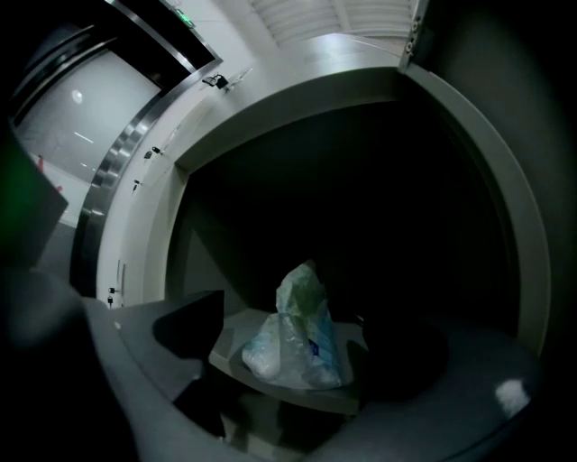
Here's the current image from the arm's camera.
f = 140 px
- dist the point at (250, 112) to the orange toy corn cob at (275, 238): not in frame
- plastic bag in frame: yes
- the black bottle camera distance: black bottle not visible
